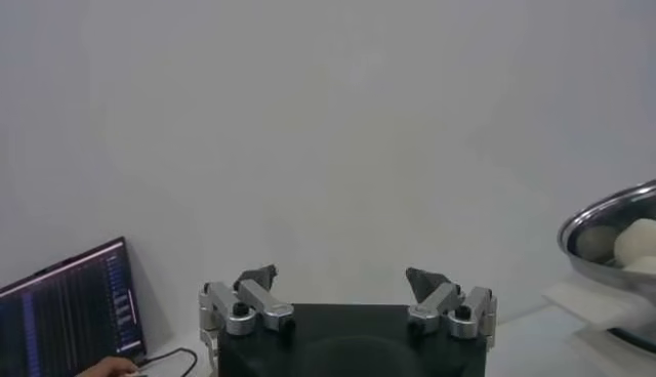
**Which is the more distant of the spot at 638,147 and the spot at 104,144?**
The spot at 104,144

**Estimate the camera's range to the spot at 503,223.**
25.6 inches

**What's the length of the vector from the spot at 324,191 to the spot at 503,223?**
14.0 inches

**How much distance separates the camera from the spot at 198,228?**
28.8 inches

**Tell me the distance from the viewpoint to the spot at 515,279.**
25.9 inches

**Check whether the distance from the camera to the spot at 312,238 exceeds 40 inches. True or false?**
False

